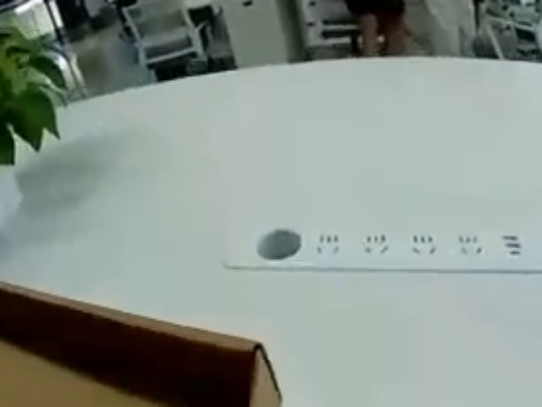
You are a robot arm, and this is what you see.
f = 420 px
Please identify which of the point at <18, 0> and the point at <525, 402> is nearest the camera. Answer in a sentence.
Of the point at <18, 0> and the point at <525, 402>, the shallower in depth is the point at <525, 402>.
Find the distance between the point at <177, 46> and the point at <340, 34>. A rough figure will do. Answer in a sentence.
In the real scene, the point at <177, 46> and the point at <340, 34> are separated by 119 centimetres, point to point.
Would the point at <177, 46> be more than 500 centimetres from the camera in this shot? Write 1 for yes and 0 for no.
0
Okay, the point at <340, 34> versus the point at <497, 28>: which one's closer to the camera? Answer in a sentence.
Checking the point at <340, 34> against the point at <497, 28>, the one with less depth is the point at <497, 28>.
